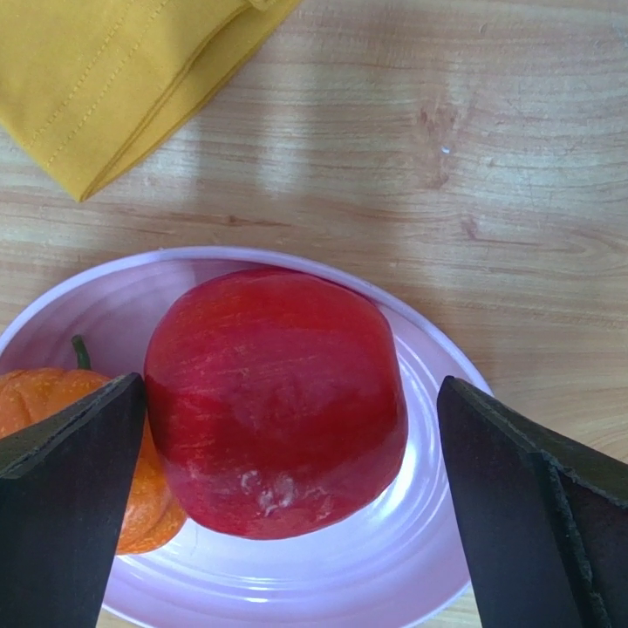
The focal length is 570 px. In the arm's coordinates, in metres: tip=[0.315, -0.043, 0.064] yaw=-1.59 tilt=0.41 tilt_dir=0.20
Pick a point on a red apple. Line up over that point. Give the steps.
Red apple: at (276, 404)
Where the gripper would land: (291, 391)
Offset right in the image ≈ -0.002 m
Offset up in the image ≈ 0.005 m (measured in the arm's xy plane; from this camera angle, the point appears below the landing spot)
Image right, in the arm's axes = (cos(yaw), sin(yaw)) = (cos(-1.59), sin(-1.59)) = (-0.019, -1.000)
Image up, in the arm's axes = (-sin(yaw), cos(yaw)) = (1.000, -0.019)
Move = offset right × image right + offset up × image up = -0.002 × (-0.019, -1.000) + 0.005 × (1.000, -0.019) = (0.005, 0.002) m
New position = tip + move = (0.315, -0.043) + (0.005, 0.002) = (0.320, -0.041) m
Distance to move = √(0.005² + 0.002²) = 0.005 m
Already lined up (within 0.02 m)? 0.005 < 0.02, so yes
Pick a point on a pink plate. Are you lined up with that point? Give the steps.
Pink plate: at (373, 572)
Where the gripper would land: (291, 391)
Offset right in the image ≈ 0.032 m
Offset up in the image ≈ -0.127 m
Image right, in the arm's axes = (cos(yaw), sin(yaw)) = (cos(-1.59), sin(-1.59)) = (-0.019, -1.000)
Image up, in the arm's axes = (-sin(yaw), cos(yaw)) = (1.000, -0.019)
Move = offset right × image right + offset up × image up = 0.032 × (-0.019, -1.000) + (-0.127) × (1.000, -0.019) = (-0.128, -0.030) m
New position = tip + move = (0.315, -0.043) + (-0.128, -0.030) = (0.187, -0.073) m
Distance to move = √((-0.128)² + (-0.030)²) = 0.131 m
Lined up (within 0.02 m)? 0.131 ≥ 0.02, so no
